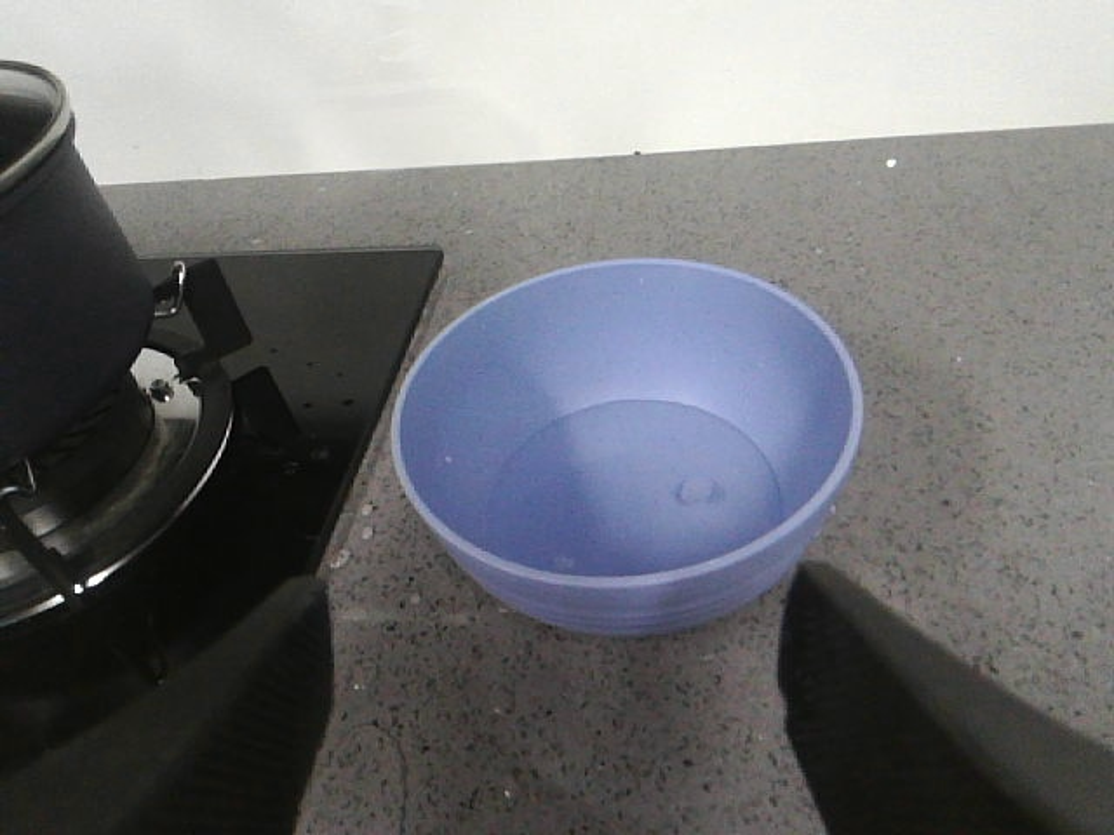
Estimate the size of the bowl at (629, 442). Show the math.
Real size ≈ 13.8 cm
Edge pixels: (392, 447), (855, 447)
Size in the image = 855 − 392 = 463 px
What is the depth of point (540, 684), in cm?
28.3
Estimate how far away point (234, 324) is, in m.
0.409
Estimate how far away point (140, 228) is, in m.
0.554
